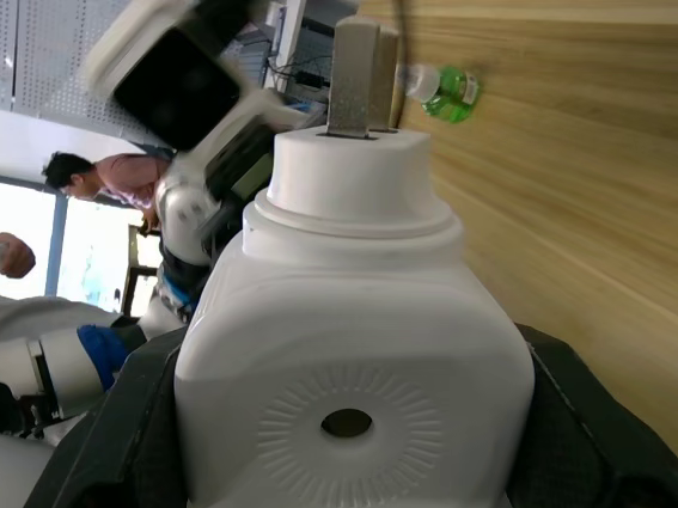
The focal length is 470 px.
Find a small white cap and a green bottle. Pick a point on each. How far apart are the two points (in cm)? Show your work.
Small white cap: at (422, 83), depth ≈ 38.4 cm
Green bottle: at (446, 90), depth ≈ 39.1 cm
Difference in the image plane ≈ 2.2 cm
Depth difference = 39.1 − 38.4 = 0.7 cm
Distance = √(difference in the image plane² + depth difference²) = √(2.2² + 0.7²) = 2.3 cm
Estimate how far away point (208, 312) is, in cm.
7.0
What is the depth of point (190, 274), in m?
0.33
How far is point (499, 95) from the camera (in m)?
0.38
